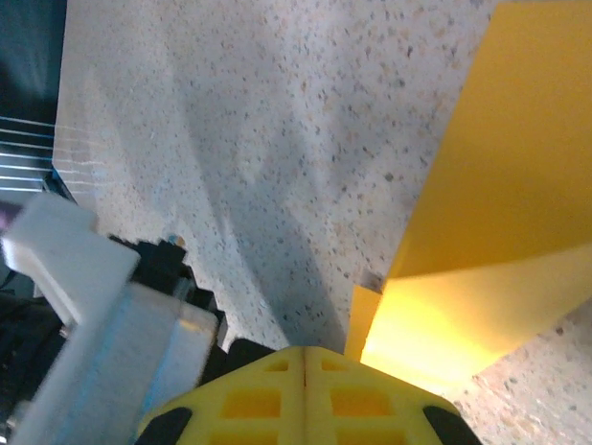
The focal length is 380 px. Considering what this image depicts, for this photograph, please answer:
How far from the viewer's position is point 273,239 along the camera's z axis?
202 millimetres

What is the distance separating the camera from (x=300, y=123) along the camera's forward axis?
0.187 m

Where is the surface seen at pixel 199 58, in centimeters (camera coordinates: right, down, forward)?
(-6.6, -11.2, 25.7)

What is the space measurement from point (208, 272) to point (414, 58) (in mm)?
177

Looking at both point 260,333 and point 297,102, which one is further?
point 260,333

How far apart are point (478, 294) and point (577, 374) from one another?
0.047 meters

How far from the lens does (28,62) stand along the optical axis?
1.767 ft

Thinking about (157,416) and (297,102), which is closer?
(157,416)

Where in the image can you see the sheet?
[500, 185]

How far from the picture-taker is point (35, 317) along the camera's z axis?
0.524 feet

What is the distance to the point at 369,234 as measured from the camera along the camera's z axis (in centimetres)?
15.8

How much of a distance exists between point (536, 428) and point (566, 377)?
0.019 metres

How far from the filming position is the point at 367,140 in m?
0.158

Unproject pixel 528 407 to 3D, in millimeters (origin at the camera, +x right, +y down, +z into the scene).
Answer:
(73, 58, 115)

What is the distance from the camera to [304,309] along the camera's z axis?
0.185m

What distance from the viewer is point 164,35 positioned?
0.971 feet

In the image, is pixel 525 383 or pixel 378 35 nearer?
pixel 525 383

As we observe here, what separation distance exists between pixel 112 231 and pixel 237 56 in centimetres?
24.3
